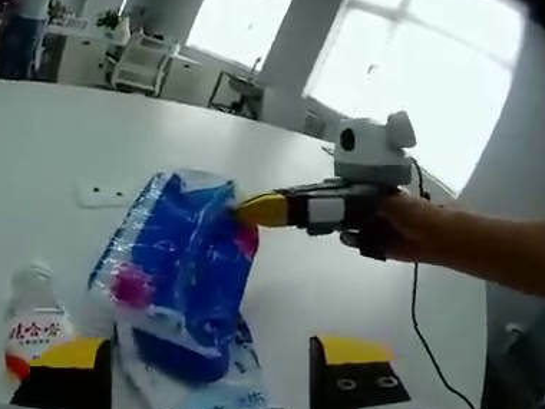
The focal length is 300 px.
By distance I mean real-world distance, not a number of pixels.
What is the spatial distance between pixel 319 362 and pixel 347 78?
9.558 ft

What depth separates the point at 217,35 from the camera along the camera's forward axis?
3.668m

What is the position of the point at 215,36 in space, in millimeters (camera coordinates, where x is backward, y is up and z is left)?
(-3681, 2329, 686)

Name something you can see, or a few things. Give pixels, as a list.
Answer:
- small clear bottle [36, 323]

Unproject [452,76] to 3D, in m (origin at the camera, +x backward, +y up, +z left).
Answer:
(-2.004, 1.011, -1.533)

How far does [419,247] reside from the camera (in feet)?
0.938

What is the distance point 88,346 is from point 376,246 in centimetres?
28.7

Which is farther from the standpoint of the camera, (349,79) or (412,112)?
(349,79)

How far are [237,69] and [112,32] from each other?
60.58 inches

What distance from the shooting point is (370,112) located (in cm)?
252.7

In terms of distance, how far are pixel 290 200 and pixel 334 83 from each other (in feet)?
9.117

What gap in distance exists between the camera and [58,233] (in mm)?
262

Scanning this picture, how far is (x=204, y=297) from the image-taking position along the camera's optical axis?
0.663 feet

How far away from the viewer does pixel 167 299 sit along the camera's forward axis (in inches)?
7.10

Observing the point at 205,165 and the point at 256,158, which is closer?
the point at 205,165

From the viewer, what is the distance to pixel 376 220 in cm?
29.1

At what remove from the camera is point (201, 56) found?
12.392 ft

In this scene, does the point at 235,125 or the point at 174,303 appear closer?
the point at 174,303
